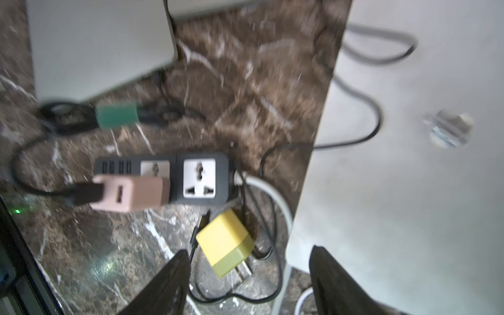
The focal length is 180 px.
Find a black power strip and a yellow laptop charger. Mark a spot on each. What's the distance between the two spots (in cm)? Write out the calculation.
Black power strip: at (201, 177), depth ≈ 17.4 cm
Yellow laptop charger: at (226, 242), depth ≈ 16.6 cm
Gap across the image ≈ 6.1 cm
Depth gap = 17.4 - 16.6 = 0.8 cm
Straight-line distance = √(gap across the image² + depth gap²) = √(6.1² + 0.8²) = 6.2 cm
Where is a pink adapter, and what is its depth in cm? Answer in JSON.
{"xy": [131, 193], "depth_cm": 13.5}
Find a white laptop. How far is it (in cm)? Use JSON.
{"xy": [409, 177], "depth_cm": 15.6}
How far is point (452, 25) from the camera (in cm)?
16.0
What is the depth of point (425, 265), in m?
0.149
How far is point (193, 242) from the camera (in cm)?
19.1
